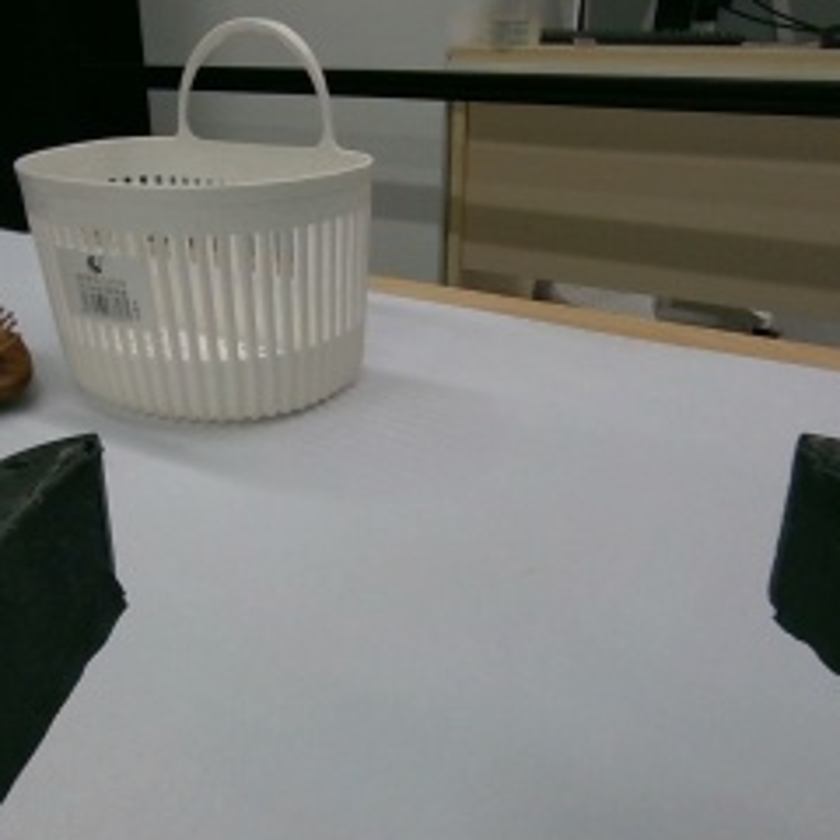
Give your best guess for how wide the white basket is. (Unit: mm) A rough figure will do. 140
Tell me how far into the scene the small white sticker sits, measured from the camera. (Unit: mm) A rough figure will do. 301
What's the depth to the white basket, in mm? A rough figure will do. 285
